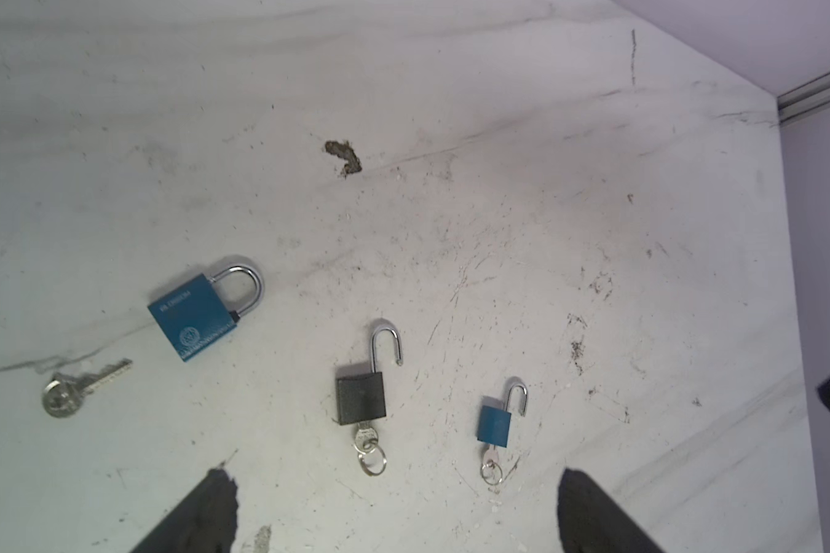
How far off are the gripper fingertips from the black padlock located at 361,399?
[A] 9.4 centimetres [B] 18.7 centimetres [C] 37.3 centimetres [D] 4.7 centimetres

B

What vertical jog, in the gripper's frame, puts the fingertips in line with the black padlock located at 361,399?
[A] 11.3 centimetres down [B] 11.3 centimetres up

A

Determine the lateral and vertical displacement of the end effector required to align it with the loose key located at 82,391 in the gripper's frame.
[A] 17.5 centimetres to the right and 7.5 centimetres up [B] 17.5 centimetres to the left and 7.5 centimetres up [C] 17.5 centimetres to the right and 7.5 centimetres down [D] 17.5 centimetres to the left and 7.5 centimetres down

D

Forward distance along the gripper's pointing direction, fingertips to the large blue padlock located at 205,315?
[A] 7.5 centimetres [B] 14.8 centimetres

B

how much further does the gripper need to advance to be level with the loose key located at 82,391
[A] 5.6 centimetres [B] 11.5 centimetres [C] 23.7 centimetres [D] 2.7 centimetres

B

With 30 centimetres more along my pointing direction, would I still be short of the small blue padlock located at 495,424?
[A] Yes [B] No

B

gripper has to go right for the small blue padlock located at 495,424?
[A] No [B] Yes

B

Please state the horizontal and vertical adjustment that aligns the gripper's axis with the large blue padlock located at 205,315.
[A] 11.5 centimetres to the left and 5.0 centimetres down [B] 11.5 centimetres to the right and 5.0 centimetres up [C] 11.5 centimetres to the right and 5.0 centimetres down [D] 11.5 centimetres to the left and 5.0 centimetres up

A

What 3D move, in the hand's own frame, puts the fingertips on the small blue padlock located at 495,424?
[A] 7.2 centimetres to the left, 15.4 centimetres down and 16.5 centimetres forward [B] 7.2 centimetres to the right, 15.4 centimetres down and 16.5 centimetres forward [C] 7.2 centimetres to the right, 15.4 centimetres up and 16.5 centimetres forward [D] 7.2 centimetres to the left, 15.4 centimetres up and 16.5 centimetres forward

B

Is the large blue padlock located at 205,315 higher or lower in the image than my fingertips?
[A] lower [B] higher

B

